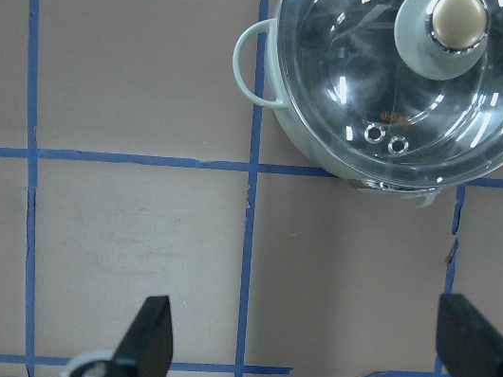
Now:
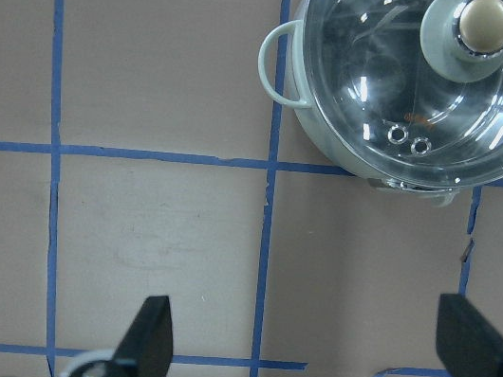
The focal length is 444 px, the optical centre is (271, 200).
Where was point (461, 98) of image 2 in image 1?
[442, 97]
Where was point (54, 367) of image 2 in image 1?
[34, 375]
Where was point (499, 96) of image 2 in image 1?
[479, 94]
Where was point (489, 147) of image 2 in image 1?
[470, 146]
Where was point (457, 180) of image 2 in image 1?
[440, 179]
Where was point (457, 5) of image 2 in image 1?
[430, 0]
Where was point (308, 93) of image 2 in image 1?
[284, 92]
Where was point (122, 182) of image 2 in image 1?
[101, 186]
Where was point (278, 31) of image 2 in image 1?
[253, 30]
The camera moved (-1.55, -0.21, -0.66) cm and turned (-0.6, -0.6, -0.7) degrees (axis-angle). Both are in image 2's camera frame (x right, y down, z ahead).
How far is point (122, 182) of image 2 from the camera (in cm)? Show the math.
In image 1: (101, 186)
Lens distortion: small
Without the rotation = (101, 186) rotated by (0.6, 0.6, 0.7) degrees = (106, 179)
Disparity in x = 106 - 122 = -16 px
Pixels from centre = 106 - 271 = -165 px
Depth = (focal length × move right - pixels from centre × move ahead) / disparity = (444 × (-1.55) - (-165) × (-0.66)) / (-16) = (-688.2 - 108.9) / (-16) = -797.1 / (-16) = 49.8 cm
